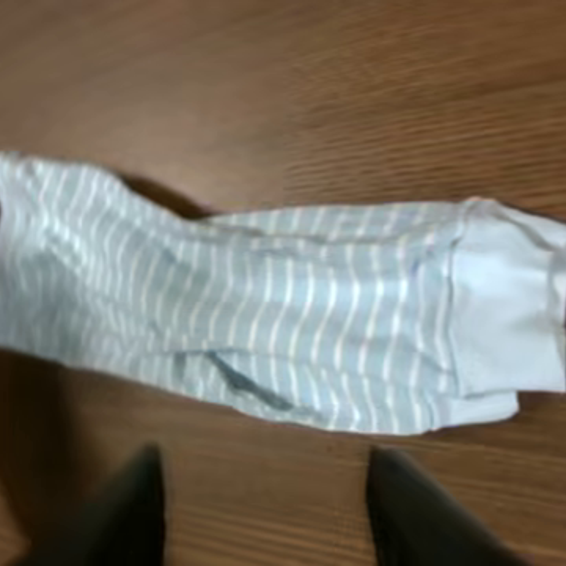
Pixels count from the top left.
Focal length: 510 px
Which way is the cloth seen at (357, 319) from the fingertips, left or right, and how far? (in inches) I'd say 1.3 inches right.
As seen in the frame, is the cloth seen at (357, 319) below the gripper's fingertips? No.
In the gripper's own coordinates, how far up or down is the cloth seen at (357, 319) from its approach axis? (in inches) It's 1.2 inches down in the gripper's frame.
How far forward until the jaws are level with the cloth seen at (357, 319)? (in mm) 113 millimeters ahead.
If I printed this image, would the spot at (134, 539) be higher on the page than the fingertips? No.
